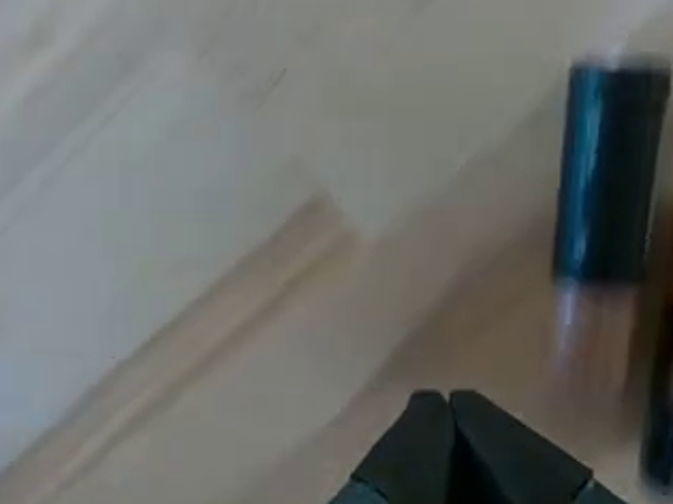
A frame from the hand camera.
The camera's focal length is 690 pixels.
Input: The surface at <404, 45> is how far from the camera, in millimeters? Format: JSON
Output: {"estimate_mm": 107}
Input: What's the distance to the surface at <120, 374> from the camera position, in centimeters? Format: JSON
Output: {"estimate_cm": 12.5}
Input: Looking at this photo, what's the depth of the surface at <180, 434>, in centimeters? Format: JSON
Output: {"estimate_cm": 12.7}
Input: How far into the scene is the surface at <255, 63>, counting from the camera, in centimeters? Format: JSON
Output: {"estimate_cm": 11.0}
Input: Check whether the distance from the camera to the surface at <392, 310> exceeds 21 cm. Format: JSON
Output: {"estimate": false}
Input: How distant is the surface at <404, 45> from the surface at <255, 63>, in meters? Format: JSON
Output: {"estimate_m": 0.023}
